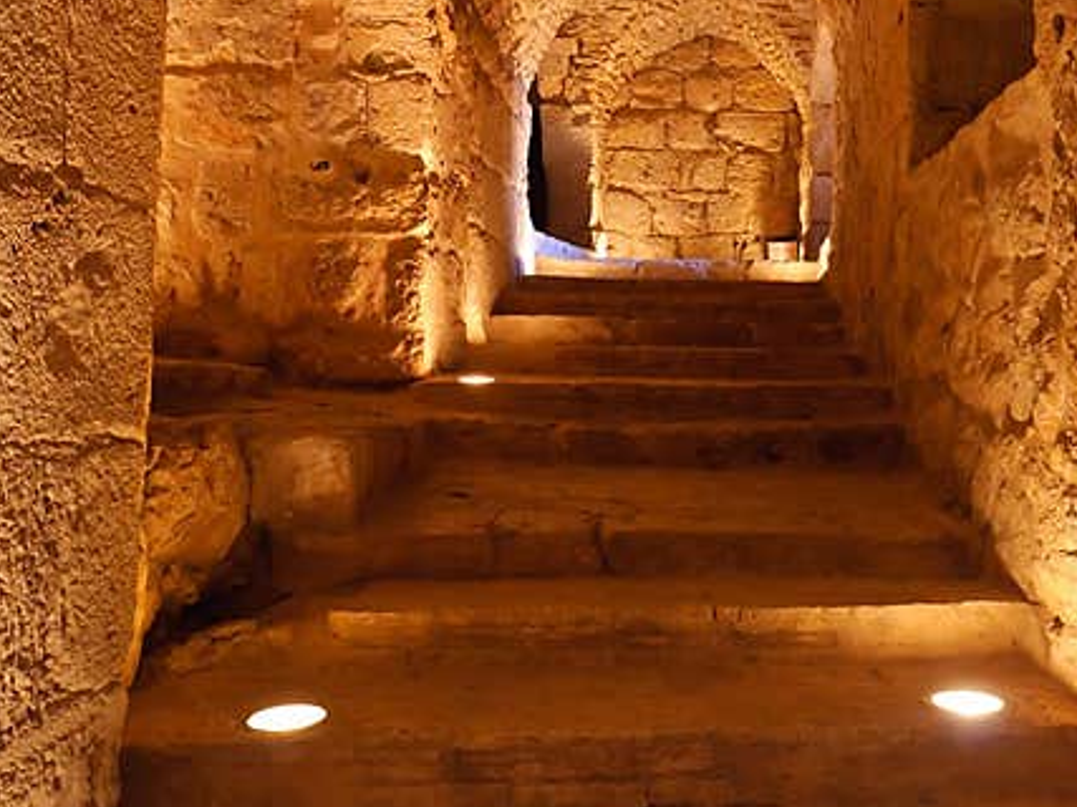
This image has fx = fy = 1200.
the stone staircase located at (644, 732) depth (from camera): 211 cm.
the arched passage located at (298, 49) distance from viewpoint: 409 cm.
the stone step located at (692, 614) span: 159 cm.
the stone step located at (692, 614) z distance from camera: 261 cm.
